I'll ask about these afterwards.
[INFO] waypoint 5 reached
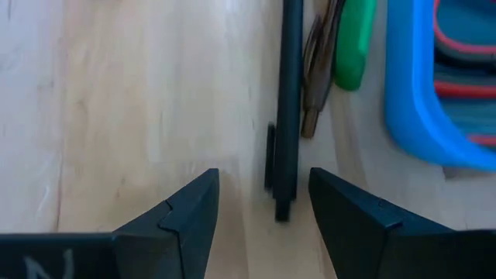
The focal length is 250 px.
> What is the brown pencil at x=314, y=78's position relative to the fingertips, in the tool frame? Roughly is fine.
2 cm right, then 4 cm up, then 2 cm forward
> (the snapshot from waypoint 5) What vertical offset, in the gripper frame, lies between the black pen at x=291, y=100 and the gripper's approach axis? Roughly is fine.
3 cm up
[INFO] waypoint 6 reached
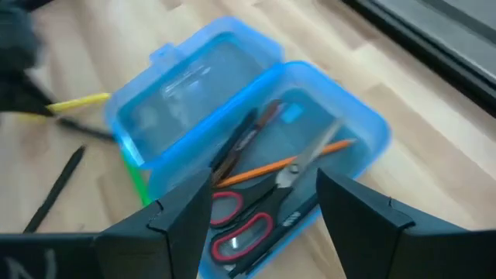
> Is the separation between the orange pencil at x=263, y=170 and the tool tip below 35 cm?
yes
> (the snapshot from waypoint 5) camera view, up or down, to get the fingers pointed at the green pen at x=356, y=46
up
